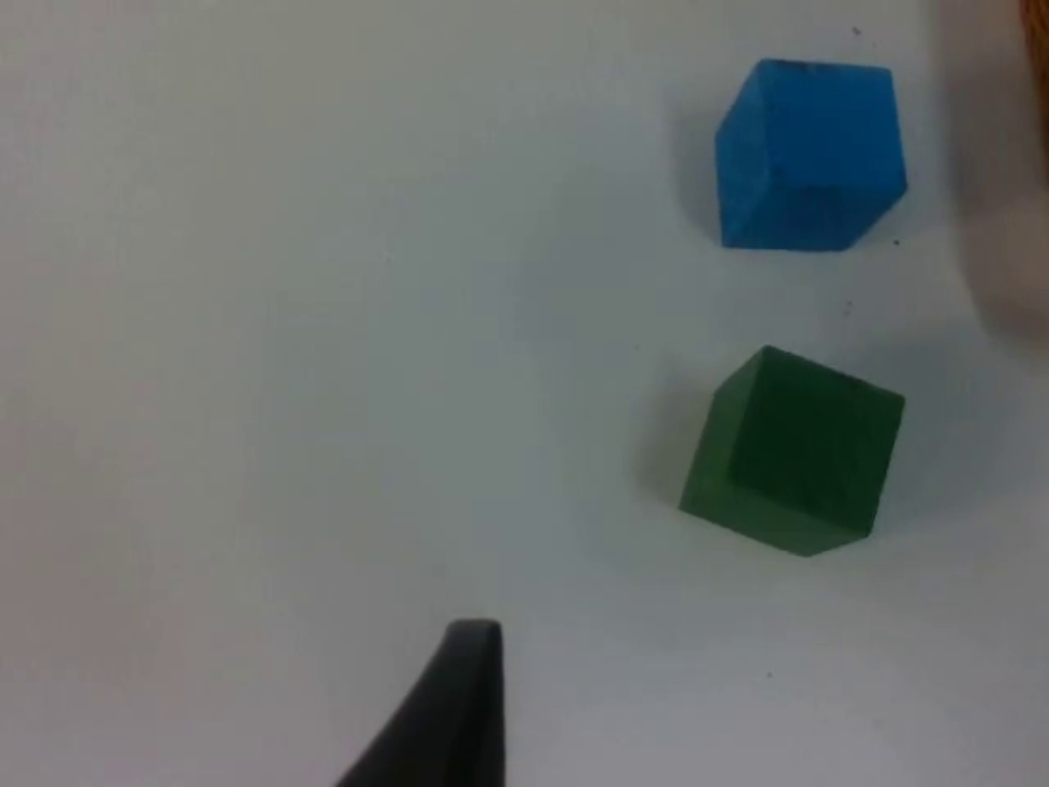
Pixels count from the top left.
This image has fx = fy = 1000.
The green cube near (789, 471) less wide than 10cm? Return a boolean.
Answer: True
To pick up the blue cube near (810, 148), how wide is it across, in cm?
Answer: Approximately 6.9cm
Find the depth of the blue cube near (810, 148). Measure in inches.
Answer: Approximately 13.7in
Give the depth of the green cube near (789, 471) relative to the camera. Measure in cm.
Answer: Approximately 31.4cm
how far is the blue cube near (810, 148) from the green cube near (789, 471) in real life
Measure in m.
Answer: Approximately 0.116m
